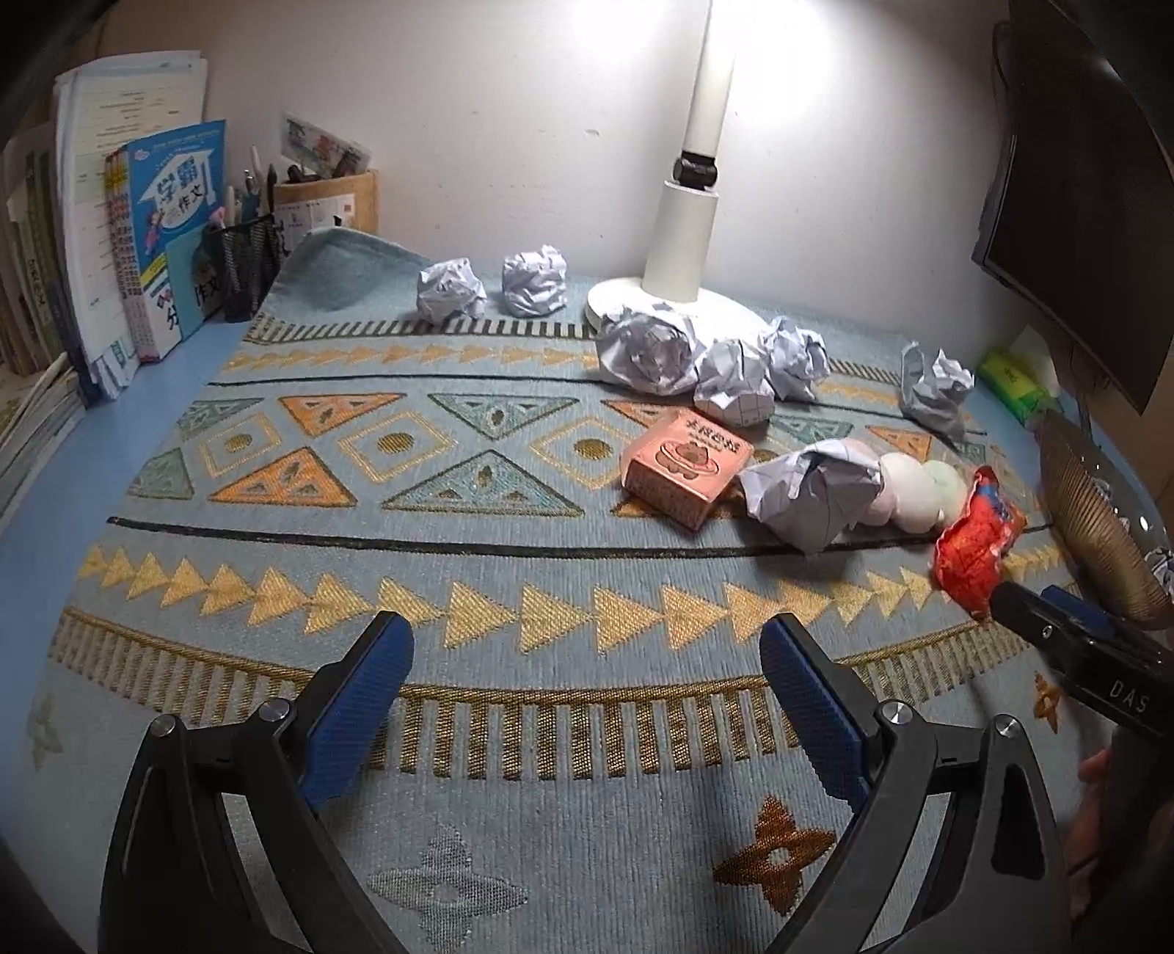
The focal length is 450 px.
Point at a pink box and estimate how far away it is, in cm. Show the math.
Location: (687, 468)
Edges: (639, 436), (727, 492)
Span in the image = √((727 − 639)² + (492 − 436)²) = 104 px
Physical span ≈ 4.7 cm
Depth = focal length × physical span / span in the image = 450 × 4.7 / 104 = 20.3 cm
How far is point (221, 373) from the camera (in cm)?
24.6
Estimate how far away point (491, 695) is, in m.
0.13
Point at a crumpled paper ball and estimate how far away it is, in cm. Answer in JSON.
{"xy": [815, 496], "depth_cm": 16.1}
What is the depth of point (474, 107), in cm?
27.9
